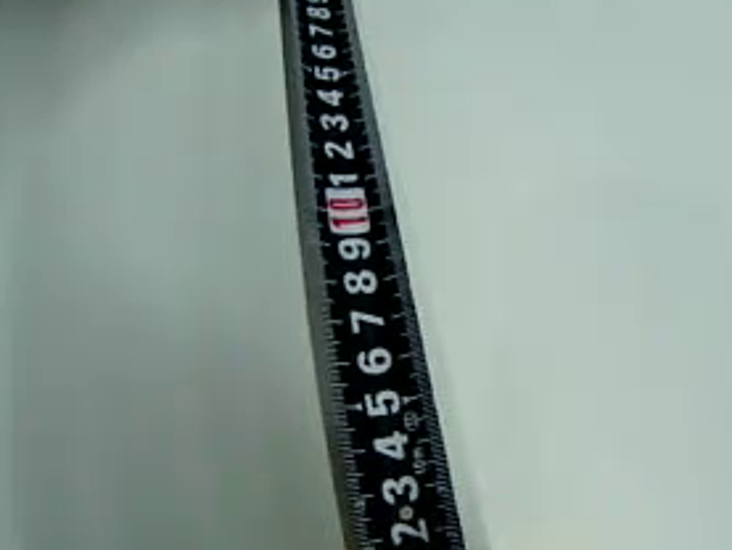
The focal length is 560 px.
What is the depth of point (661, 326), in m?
0.143
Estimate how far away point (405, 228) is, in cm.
15.0
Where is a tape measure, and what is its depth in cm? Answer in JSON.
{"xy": [405, 548], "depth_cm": 11.2}
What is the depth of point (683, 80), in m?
0.169
